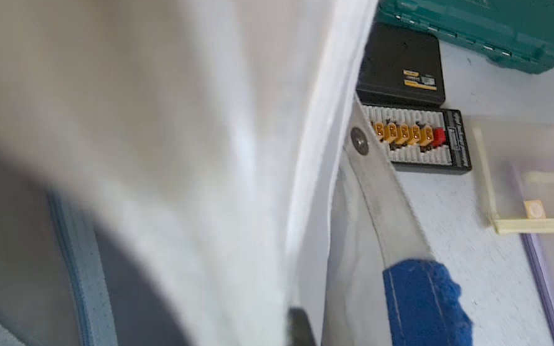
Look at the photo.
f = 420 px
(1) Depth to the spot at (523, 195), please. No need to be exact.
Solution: 47 centimeters.
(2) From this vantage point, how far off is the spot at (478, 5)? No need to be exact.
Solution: 47 centimeters.
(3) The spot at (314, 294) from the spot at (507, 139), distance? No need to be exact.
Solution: 48 centimeters.
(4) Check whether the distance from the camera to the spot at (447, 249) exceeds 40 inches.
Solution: No.
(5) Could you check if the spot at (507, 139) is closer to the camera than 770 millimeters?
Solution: Yes.
